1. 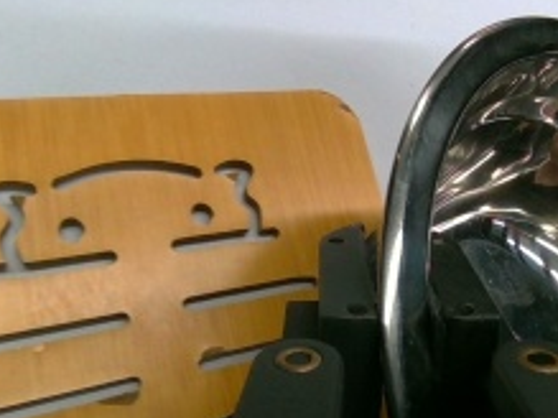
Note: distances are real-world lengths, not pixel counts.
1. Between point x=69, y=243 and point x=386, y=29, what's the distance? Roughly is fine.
About 129 mm
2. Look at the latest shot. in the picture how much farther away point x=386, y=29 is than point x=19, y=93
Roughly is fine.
About 47 mm
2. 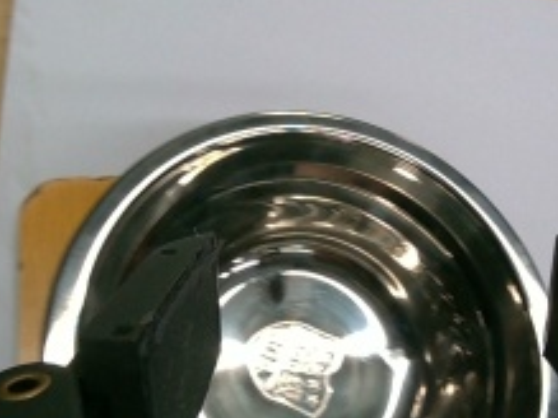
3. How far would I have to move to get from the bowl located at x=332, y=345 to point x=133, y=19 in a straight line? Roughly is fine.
About 163 mm
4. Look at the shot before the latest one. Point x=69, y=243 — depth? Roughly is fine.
About 137 mm
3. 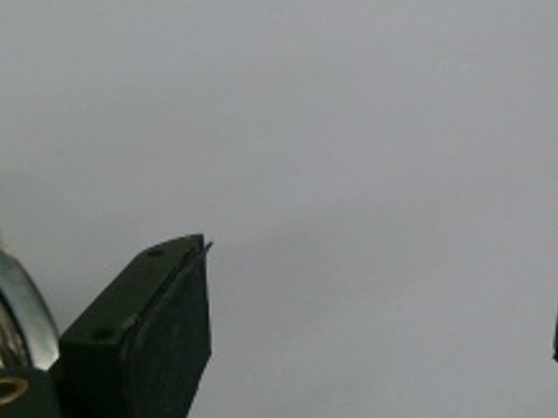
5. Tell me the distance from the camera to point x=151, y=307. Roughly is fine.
About 78 mm
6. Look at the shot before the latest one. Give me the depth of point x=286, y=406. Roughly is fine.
About 178 mm
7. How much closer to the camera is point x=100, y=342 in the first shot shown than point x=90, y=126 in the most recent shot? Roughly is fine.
88 mm
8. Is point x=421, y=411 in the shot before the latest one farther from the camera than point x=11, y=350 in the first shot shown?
Yes
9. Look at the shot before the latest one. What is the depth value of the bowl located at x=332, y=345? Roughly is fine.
About 189 mm
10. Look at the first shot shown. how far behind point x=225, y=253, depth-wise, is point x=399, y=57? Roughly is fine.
About 50 mm
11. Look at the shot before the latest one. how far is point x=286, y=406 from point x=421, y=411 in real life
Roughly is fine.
About 45 mm
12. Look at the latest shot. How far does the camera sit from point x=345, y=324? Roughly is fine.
About 194 mm
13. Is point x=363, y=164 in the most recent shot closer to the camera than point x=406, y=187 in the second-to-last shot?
No
